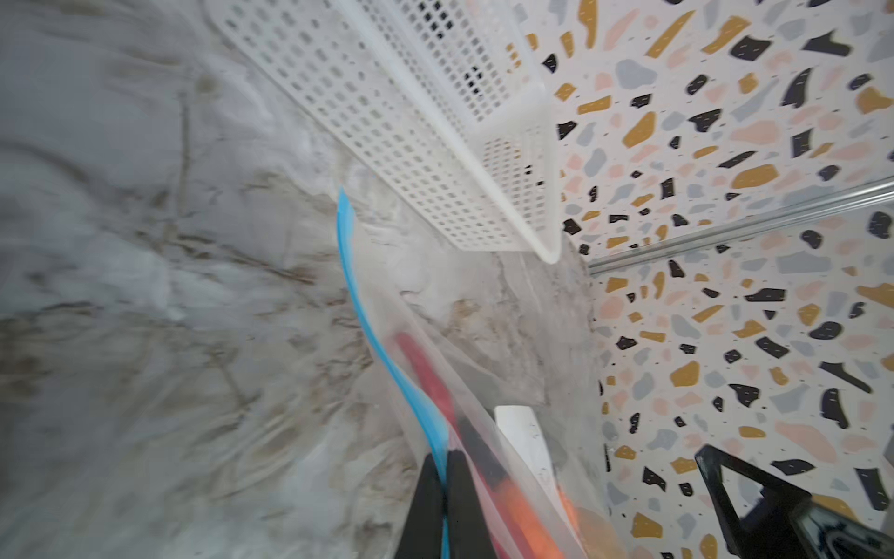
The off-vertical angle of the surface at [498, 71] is 14 degrees.
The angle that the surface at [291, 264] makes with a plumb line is 90 degrees.
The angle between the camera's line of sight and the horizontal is 37 degrees.
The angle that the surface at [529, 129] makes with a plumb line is 21 degrees.
